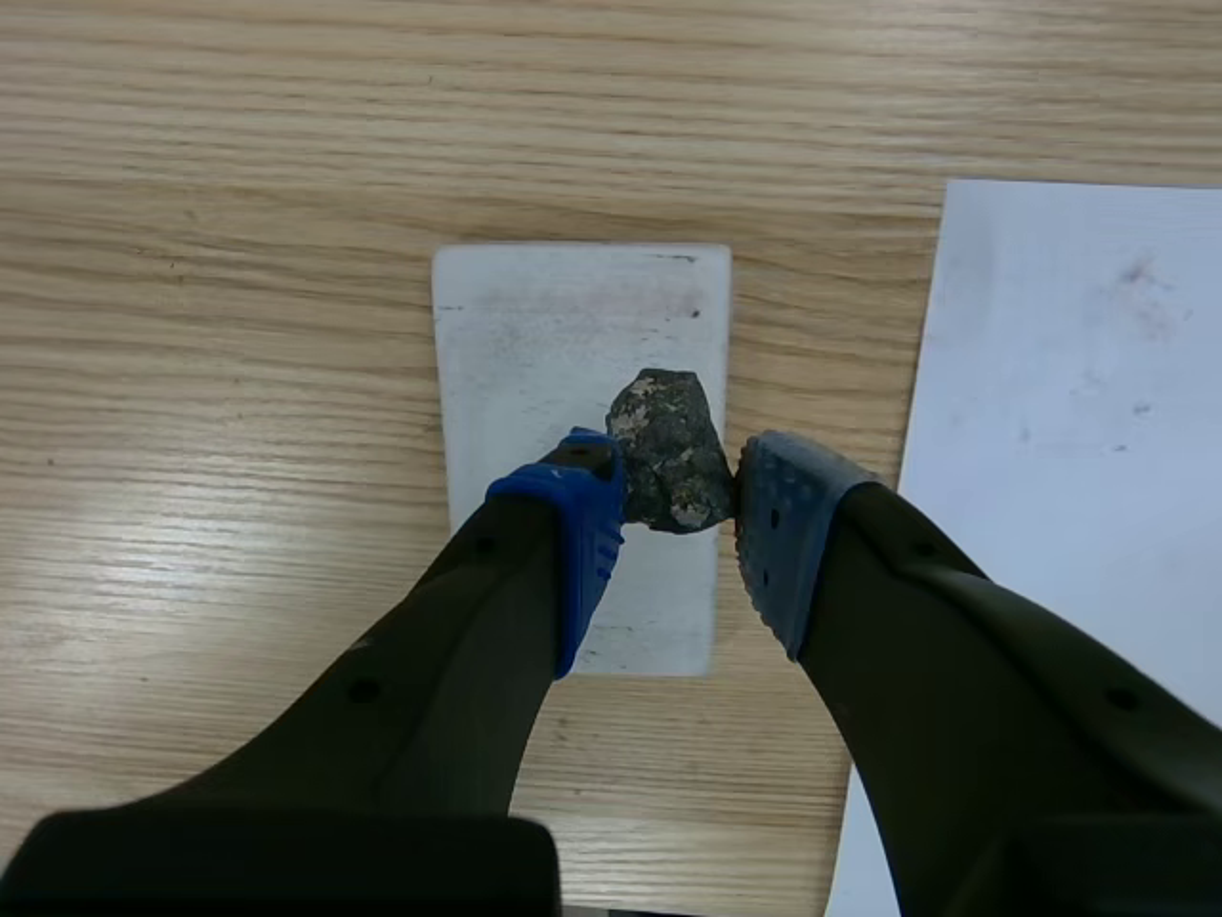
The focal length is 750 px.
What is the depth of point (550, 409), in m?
0.161
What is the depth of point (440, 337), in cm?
15.7
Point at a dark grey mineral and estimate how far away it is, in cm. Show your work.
Pixel: (680, 482)
Edge pixels: (651, 370), (687, 532)
Size in the image = √((687 − 651)² + (532 − 370)²) = 166 px
Real size ≈ 3.1 cm
Distance = focal length × real size ÷ size in the image = 750 × 3.1 ÷ 166 = 14.0 cm
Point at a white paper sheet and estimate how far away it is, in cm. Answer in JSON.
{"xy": [1062, 453], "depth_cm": 16.9}
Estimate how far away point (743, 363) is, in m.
0.168
